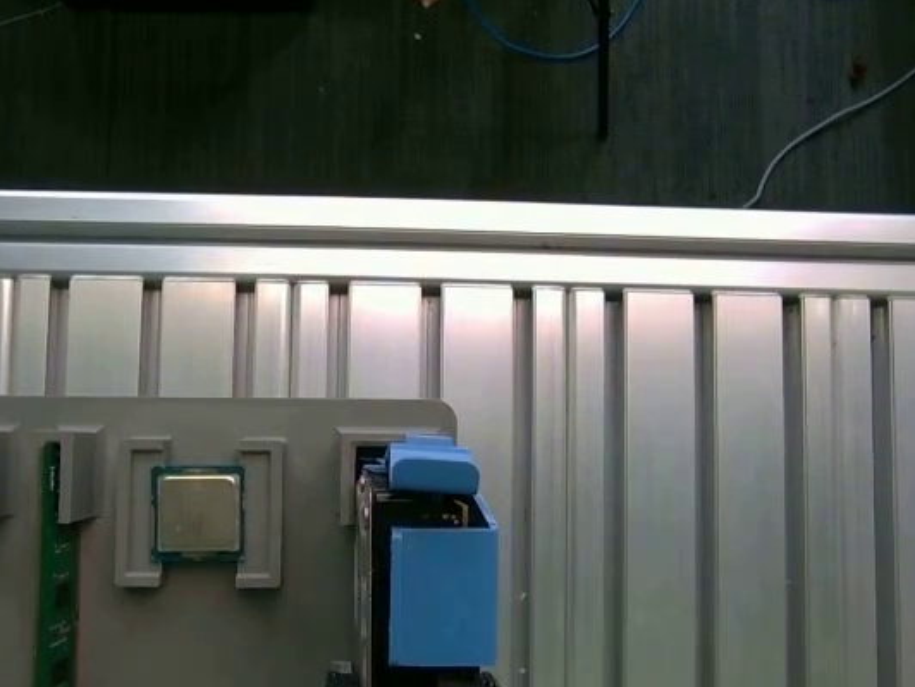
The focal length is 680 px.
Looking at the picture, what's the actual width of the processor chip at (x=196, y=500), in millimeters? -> 33
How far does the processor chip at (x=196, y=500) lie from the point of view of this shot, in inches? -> 10.4
